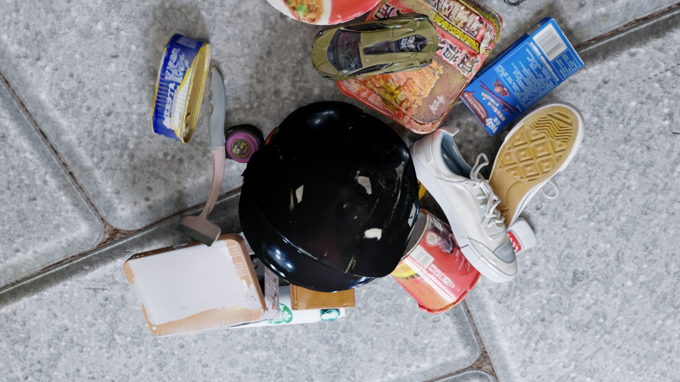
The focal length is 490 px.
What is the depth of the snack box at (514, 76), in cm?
69.6
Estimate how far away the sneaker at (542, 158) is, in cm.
71.7
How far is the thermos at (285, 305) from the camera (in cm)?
82.9
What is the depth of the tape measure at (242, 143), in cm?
73.4
